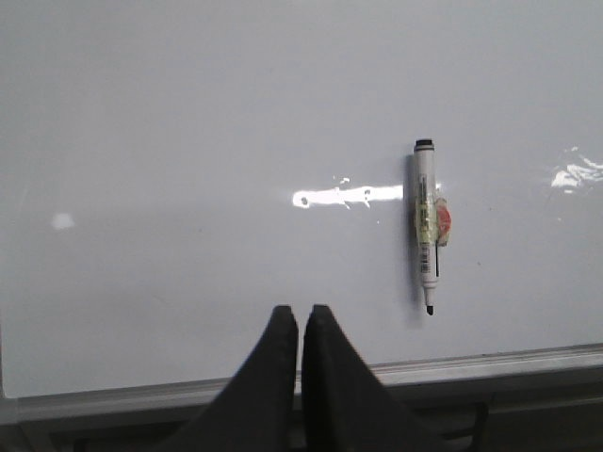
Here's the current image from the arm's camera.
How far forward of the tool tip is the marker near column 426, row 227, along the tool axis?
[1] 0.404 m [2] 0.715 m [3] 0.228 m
3

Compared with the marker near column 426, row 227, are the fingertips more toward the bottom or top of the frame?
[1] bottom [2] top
1

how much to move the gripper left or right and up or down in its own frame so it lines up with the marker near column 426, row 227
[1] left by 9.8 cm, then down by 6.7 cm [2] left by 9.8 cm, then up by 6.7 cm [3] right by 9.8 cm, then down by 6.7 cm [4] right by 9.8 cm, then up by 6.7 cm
3

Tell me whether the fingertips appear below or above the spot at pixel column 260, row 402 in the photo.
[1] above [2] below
1

